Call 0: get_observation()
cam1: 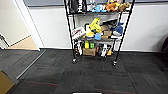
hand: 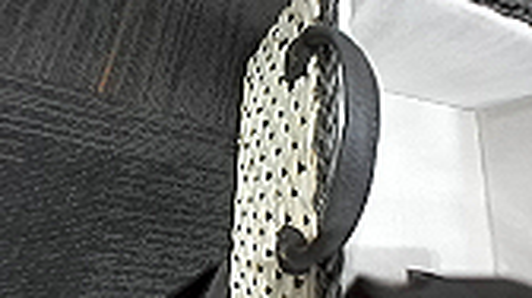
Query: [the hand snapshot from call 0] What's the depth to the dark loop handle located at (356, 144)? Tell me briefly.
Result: 107 mm from the camera.
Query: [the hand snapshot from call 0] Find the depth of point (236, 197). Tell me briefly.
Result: Maybe 303 mm.
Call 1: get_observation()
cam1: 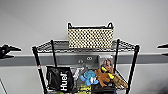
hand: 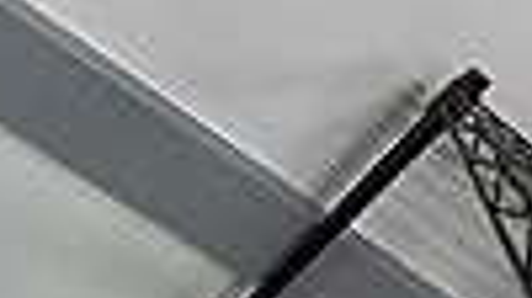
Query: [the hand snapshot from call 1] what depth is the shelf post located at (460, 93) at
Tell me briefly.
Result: Maybe 432 mm.
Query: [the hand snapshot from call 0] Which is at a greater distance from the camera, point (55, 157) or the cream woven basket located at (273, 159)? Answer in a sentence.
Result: Point (55, 157) is further.
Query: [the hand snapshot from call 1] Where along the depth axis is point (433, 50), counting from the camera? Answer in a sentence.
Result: Point (433, 50) sits about 499 mm away.
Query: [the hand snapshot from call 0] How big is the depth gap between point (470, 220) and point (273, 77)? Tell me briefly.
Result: Roughly 157 mm.
